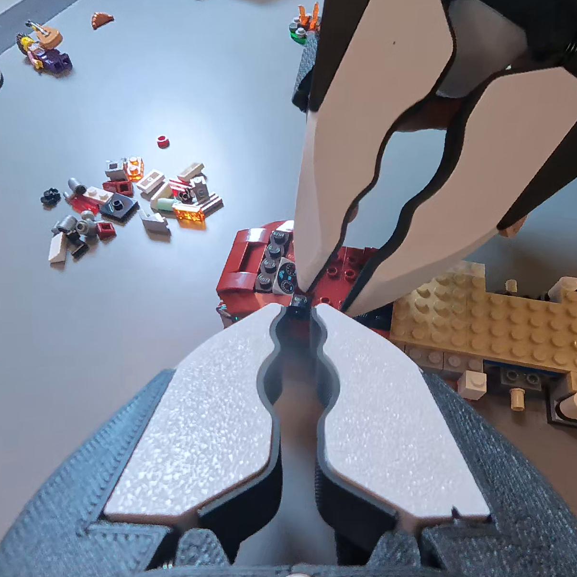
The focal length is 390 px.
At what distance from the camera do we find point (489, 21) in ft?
0.41

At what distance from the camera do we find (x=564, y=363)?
0.15 m

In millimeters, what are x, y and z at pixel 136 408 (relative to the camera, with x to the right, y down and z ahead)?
(-33, 27, 82)

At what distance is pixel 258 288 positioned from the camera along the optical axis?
153mm

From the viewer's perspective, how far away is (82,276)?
8.23 inches

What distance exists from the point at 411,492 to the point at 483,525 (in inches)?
0.47

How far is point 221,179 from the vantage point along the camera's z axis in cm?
24.9

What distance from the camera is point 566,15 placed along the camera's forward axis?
10.8 cm

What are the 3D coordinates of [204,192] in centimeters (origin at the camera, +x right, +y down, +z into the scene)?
(-4.8, -5.3, 23.5)

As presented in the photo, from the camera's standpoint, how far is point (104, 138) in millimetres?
276

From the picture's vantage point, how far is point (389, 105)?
116 mm

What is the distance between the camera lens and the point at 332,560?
0.13 meters

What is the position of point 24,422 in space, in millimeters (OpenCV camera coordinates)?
(-113, 59, 163)
